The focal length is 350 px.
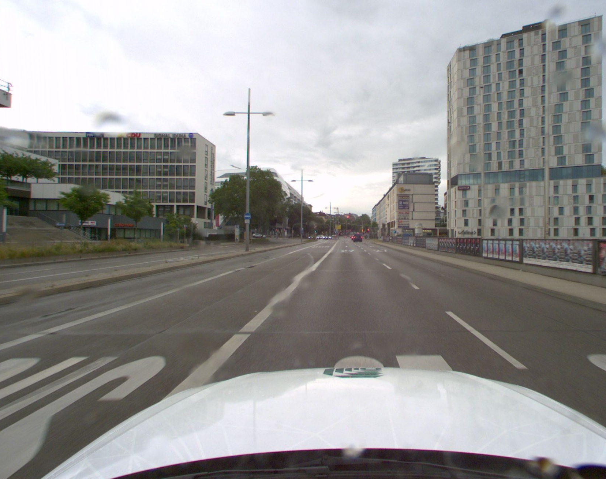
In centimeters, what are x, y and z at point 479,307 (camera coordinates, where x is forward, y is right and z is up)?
(708, 374, -141)

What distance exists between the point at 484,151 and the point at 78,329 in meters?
18.0

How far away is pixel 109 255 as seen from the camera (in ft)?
106

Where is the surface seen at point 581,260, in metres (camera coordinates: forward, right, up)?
(9.08, 7.89, -0.59)

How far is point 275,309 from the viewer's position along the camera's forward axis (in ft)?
24.9

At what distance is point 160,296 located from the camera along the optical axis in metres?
9.93

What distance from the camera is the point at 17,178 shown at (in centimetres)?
7520

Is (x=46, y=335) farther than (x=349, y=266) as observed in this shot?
No

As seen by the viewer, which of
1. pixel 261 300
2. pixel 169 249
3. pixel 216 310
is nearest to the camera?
pixel 216 310

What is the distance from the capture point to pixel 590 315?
6092 mm

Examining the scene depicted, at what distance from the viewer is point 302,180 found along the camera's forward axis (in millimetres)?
71848

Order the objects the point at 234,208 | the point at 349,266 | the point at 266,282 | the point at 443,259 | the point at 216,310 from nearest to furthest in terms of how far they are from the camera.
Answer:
the point at 216,310 → the point at 266,282 → the point at 349,266 → the point at 443,259 → the point at 234,208

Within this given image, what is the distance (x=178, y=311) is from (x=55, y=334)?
2.06m

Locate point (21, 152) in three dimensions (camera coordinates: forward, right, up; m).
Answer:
(75.87, -53.35, 16.77)

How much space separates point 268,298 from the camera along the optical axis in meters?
9.09

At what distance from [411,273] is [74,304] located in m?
10.7

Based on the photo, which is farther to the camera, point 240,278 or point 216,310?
point 240,278

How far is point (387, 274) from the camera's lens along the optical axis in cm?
1346

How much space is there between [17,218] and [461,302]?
6647cm

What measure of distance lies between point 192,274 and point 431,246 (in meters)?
18.0

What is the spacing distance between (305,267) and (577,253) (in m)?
11.5

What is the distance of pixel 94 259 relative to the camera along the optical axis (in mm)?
29543
